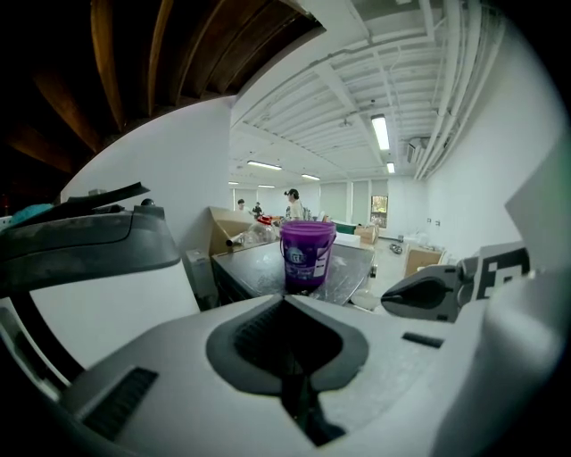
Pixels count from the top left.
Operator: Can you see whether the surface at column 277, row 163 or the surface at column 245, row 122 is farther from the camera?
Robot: surface at column 277, row 163
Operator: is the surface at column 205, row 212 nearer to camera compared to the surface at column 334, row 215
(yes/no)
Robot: yes
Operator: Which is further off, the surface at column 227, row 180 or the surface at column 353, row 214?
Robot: surface at column 353, row 214
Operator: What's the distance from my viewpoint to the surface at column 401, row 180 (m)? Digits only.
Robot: 3.99
